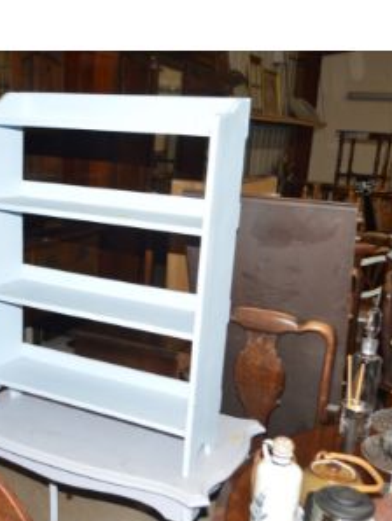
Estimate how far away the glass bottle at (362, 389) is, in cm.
140.5
